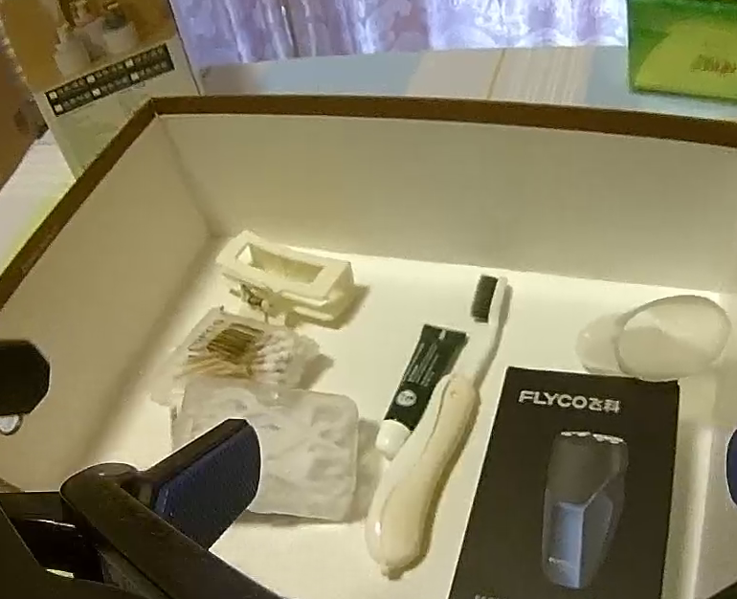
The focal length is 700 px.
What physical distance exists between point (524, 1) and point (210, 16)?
0.694 m

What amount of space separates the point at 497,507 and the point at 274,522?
0.123 meters

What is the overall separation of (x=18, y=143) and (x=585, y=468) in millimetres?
1372

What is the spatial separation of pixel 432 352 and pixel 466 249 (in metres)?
0.071

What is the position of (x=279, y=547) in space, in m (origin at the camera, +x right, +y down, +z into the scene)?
(-0.047, 0.122, 0.338)

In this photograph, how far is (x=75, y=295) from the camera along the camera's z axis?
383 millimetres

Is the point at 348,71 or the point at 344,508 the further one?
the point at 348,71

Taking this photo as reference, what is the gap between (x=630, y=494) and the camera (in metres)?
0.270

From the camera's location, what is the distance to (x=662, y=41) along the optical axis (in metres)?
0.480

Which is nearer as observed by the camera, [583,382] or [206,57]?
[583,382]

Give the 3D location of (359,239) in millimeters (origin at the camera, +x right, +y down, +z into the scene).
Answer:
(-6, -37, 448)

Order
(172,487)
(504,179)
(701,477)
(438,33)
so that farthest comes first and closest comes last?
(438,33) > (504,179) > (701,477) > (172,487)

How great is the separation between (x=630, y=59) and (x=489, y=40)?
994mm

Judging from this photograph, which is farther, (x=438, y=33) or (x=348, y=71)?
(x=438, y=33)

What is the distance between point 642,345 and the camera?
293 mm

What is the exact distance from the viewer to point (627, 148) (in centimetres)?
32.6

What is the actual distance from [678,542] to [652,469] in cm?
4.2

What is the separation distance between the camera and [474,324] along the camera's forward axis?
0.403 metres

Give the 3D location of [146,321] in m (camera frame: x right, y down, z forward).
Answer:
(-0.142, 0.015, 0.445)

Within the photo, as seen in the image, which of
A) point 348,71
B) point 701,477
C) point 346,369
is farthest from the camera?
point 348,71

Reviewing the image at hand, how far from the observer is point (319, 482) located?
1.081ft

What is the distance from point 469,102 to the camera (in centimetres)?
34.8

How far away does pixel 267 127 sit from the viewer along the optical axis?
40.6cm
